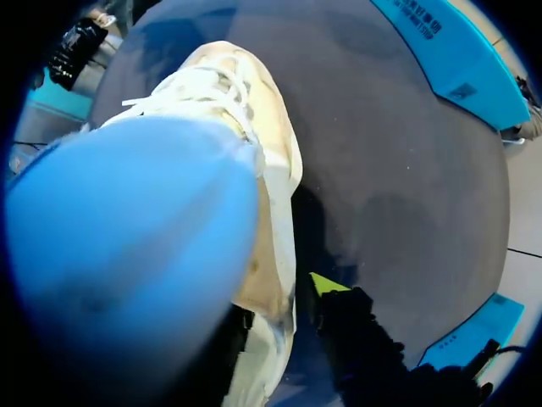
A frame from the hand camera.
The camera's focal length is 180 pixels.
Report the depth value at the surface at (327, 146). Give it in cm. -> 15.2 cm
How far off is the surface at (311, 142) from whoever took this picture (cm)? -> 15.2 cm
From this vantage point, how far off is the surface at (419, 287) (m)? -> 0.153 m
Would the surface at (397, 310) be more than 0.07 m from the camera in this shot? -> Yes
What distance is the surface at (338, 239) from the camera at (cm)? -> 15.4 cm
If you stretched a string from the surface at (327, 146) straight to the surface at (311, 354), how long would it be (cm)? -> 23.1 cm
